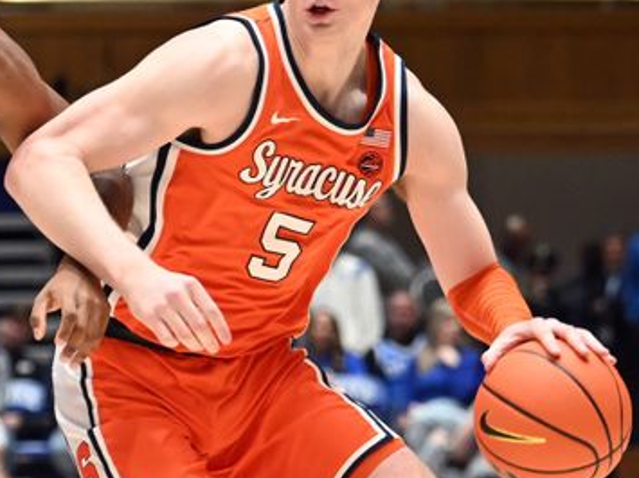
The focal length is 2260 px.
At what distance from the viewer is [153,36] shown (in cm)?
1879

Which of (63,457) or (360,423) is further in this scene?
(63,457)

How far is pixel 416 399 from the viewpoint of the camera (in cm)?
1443

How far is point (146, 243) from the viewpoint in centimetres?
474

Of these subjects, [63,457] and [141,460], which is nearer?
[141,460]

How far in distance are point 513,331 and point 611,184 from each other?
16.2 metres

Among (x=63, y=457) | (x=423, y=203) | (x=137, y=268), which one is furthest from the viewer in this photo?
(x=63, y=457)

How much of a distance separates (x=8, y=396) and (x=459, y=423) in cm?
288

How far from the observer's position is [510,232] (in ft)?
59.1

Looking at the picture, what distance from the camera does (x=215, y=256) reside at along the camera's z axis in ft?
15.5

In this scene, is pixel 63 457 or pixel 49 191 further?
pixel 63 457

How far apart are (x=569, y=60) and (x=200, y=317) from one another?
614 inches

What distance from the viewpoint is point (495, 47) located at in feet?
63.1

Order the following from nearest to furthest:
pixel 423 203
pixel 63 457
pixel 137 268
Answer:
pixel 137 268 < pixel 423 203 < pixel 63 457

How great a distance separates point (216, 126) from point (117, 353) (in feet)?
1.84

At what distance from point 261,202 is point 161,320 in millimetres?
707

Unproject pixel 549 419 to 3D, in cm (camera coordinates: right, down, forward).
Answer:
(46, 36, 456)

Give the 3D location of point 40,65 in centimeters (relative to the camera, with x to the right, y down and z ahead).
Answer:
(-232, -144, 1875)

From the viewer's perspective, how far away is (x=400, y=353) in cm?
1493

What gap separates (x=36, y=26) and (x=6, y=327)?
4612 millimetres

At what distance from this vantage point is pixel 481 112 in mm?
19280

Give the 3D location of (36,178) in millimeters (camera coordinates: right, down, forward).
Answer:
(-549, -118, 4372)

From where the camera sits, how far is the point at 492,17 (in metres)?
19.2
